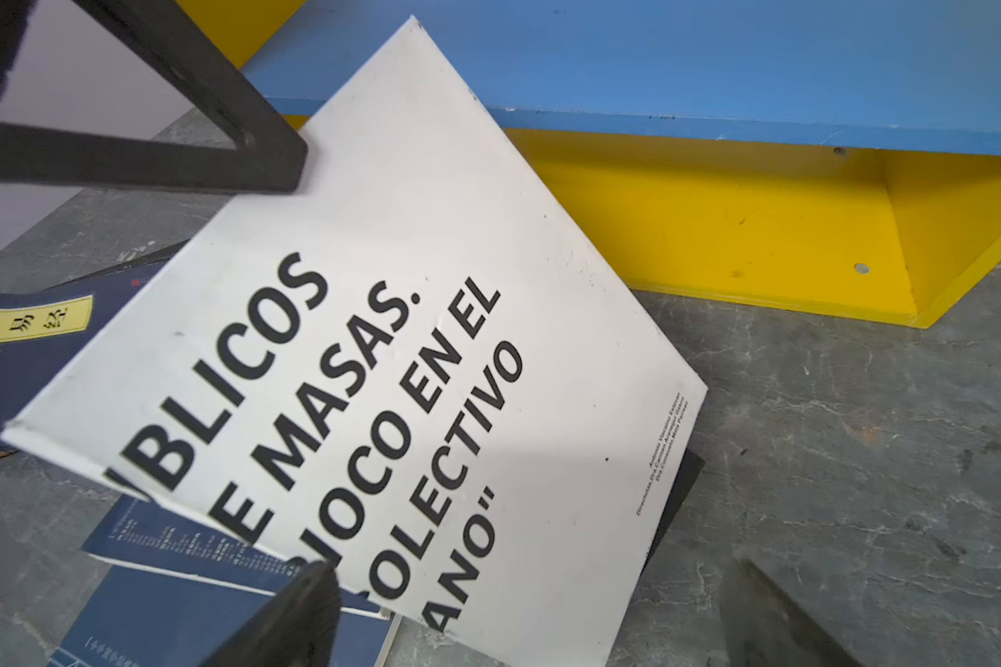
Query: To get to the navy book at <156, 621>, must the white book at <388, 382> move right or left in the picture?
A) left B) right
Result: A
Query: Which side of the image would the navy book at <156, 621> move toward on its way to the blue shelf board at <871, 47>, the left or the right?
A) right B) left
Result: A
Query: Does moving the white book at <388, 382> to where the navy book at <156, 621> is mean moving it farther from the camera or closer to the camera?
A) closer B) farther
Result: B
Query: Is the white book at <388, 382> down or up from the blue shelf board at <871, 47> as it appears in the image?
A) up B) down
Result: B
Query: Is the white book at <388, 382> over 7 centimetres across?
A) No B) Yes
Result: B
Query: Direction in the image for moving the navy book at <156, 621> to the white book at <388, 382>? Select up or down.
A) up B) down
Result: A
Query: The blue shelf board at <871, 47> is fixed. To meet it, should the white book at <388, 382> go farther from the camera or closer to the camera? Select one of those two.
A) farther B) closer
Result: A
